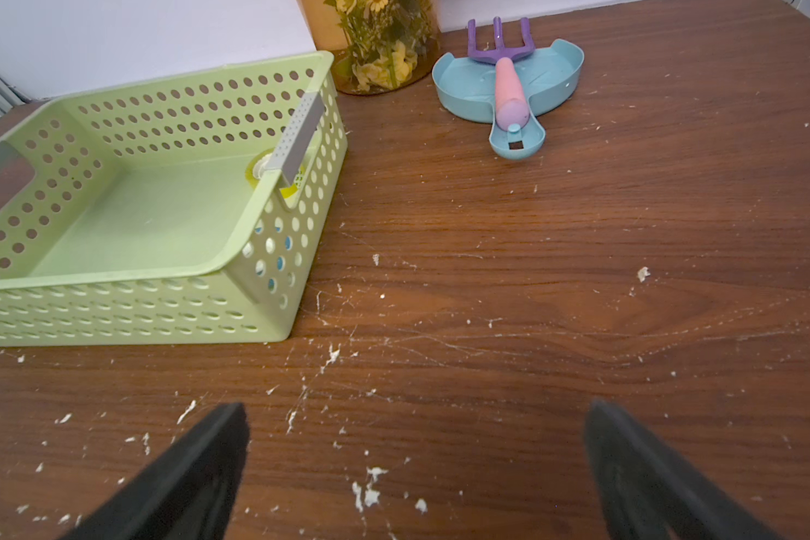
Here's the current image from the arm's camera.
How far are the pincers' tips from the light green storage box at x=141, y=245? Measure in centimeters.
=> Roughly 33.5 cm.
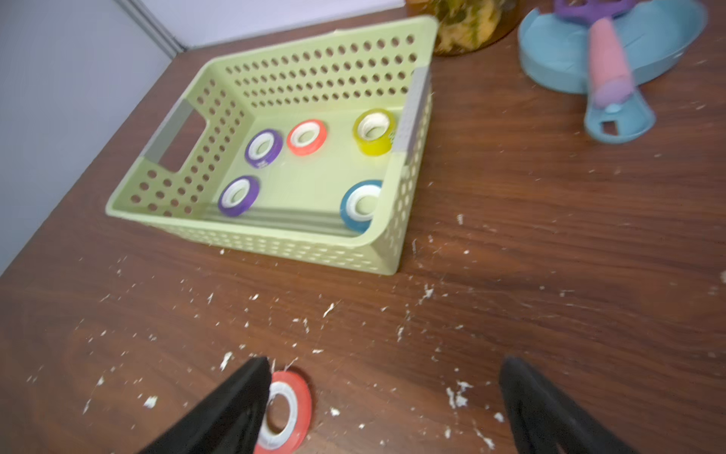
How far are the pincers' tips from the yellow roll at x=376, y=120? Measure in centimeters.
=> Roughly 26.3 cm.
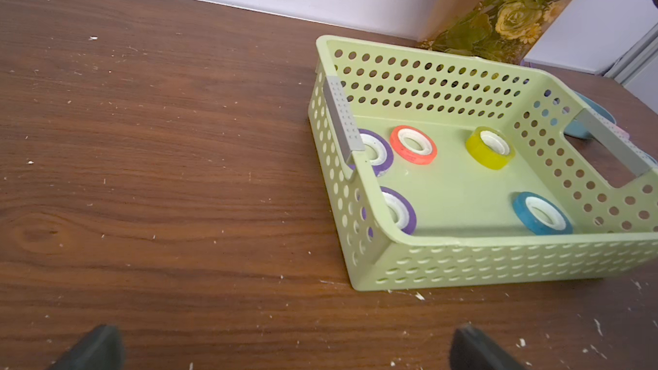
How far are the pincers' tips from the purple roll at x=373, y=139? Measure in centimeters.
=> Roughly 27.0 cm.
